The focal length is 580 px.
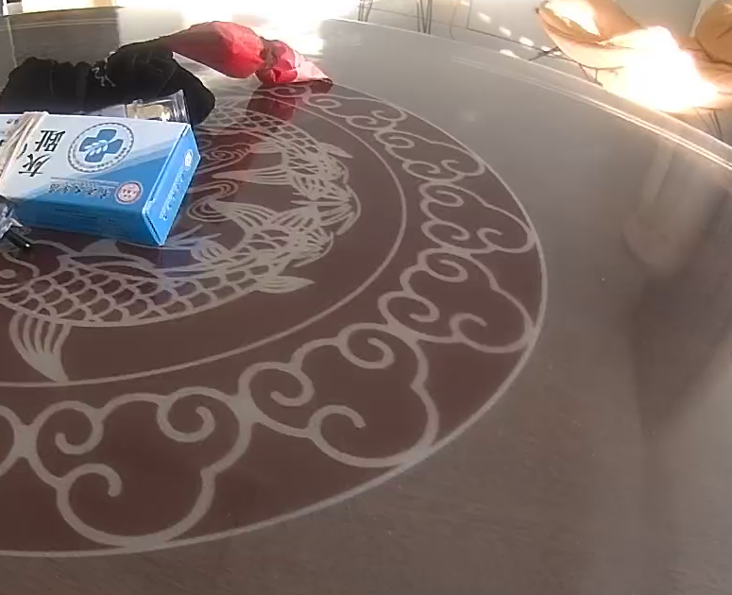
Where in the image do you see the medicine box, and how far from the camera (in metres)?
[82,174], 0.175 metres

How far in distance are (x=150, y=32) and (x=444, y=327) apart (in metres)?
0.382

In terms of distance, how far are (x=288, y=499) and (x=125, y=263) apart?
0.101 m

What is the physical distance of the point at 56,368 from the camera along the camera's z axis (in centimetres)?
14.2

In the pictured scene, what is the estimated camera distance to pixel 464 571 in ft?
0.387

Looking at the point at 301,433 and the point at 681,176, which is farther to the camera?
the point at 681,176

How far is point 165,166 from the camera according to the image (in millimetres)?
179

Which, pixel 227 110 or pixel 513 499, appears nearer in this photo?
pixel 513 499

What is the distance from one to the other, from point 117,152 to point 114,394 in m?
0.088

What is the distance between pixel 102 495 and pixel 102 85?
199 millimetres

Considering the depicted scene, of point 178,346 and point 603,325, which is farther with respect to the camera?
point 603,325

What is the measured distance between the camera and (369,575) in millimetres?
113

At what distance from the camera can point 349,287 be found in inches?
7.31

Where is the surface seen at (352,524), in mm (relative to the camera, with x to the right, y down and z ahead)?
(-2, 50, 122)

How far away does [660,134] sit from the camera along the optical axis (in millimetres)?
412

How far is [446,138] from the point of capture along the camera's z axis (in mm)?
297

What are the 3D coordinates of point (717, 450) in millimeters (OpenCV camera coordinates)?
(119, 40, 164)

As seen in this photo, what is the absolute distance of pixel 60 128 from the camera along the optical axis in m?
0.185
